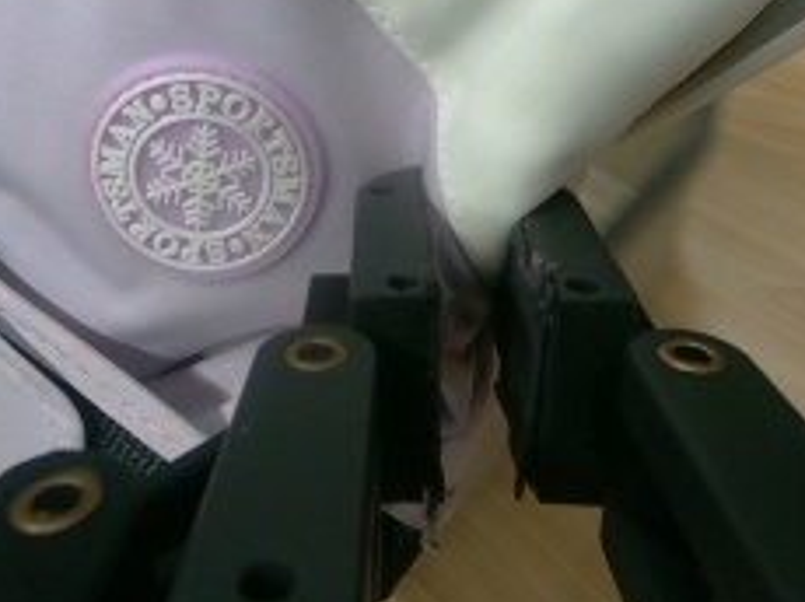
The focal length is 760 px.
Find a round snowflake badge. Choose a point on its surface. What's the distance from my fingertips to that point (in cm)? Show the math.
Where the fingertips would meet: at (444, 246), depth ~ 11.2 cm
Round snowflake badge: at (201, 173), depth ~ 9.4 cm
Forward = object depth - fingertip depth = 9.4 - 11.2 = -1.8 cm
Right of the fingertips ~ -3.1 cm
Down from the fingertips ~ -1.0 cm
Straight-line distance = sqrt(forward**2 + right**2 + down**2) = sqrt((-1.8)**2 + (-3.1)**2 + (-1.0)**2) = 3.7 cm
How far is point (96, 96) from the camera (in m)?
0.091
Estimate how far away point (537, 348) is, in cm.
7.9
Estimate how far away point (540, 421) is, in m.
0.080
